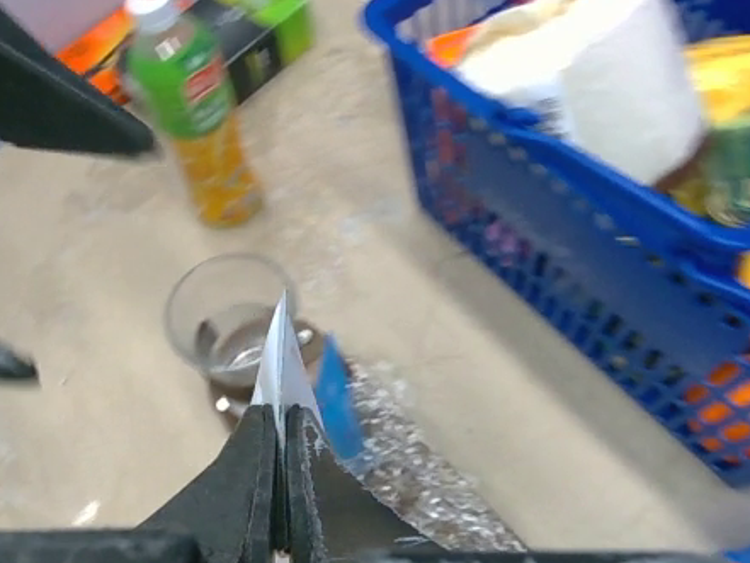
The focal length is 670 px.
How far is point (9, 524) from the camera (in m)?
0.517
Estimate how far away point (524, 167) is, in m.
0.389
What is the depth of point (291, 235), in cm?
59.3
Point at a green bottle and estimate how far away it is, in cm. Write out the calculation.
Pixel: (191, 118)
Endpoints: (152, 116), (232, 89)
Size in pixels = sqrt((232 - 152)^2 + (116 - 89)^2) = 84 px
Real size: about 6.3 cm
Distance = focal length * real size / size in pixels = 670 * 6.3 / 84 = 50.2 cm
